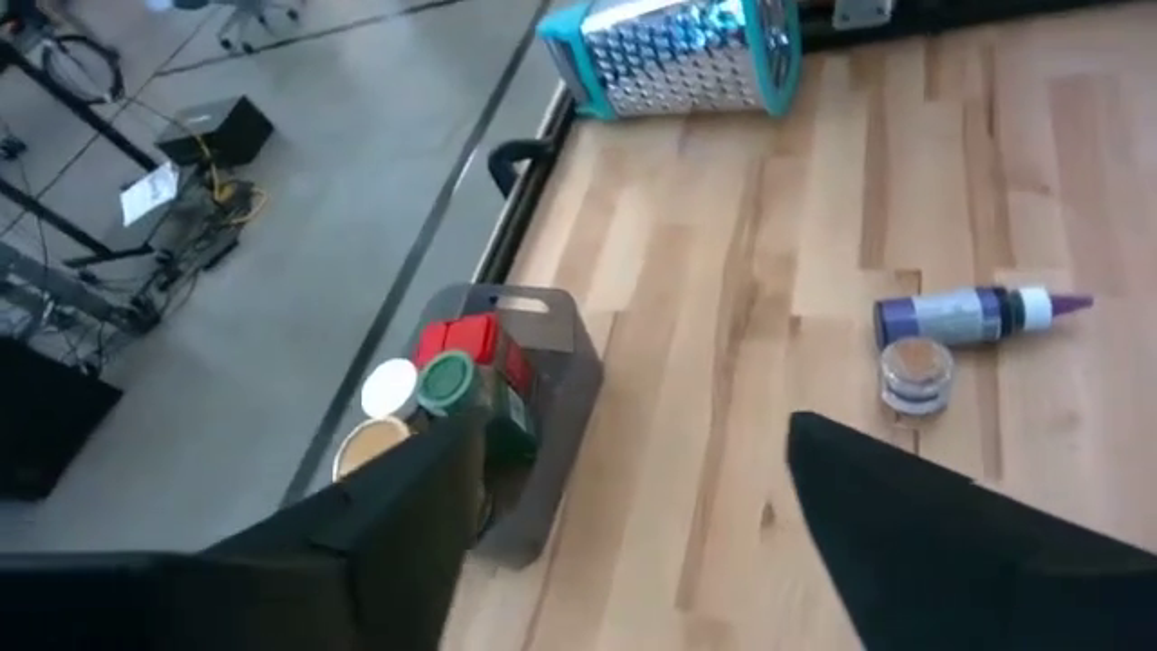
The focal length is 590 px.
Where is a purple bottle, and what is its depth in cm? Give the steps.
Position in the image: (962, 317)
Opposite edges: (980, 288), (987, 340)
Apparent size = sqrt((987 - 980)**2 + (340 - 288)**2) = 52 px
Real size ~ 3.3 cm
Depth = focal length * real size / apparent size = 590 * 3.3 / 52 = 37.4 cm
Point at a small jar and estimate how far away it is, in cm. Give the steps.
Position in the image: (917, 364)
Opposite edges: (916, 339), (916, 415)
Apparent size = 415 - 339 = 76 px
Real size ~ 4.6 cm
Depth = focal length * real size / apparent size = 590 * 4.6 / 76 = 35.7 cm
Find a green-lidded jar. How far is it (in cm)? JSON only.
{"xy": [460, 386], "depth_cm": 38.2}
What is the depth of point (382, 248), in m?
2.167
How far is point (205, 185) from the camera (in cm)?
286.5
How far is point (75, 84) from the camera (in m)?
2.698
